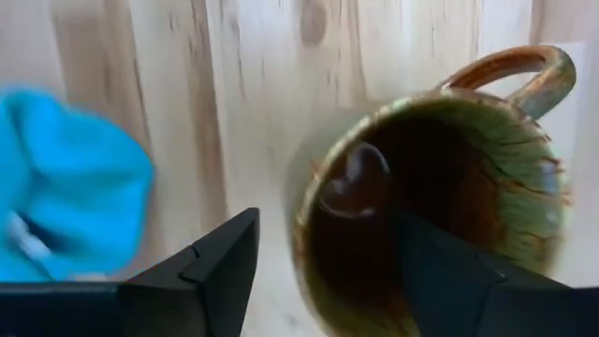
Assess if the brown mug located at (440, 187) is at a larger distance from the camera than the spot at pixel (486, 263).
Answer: Yes.
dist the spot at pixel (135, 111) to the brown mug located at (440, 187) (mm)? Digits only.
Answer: 189
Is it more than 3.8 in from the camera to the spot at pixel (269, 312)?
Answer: Yes.
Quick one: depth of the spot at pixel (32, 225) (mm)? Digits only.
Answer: 171
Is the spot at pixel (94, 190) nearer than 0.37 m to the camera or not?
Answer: Yes.
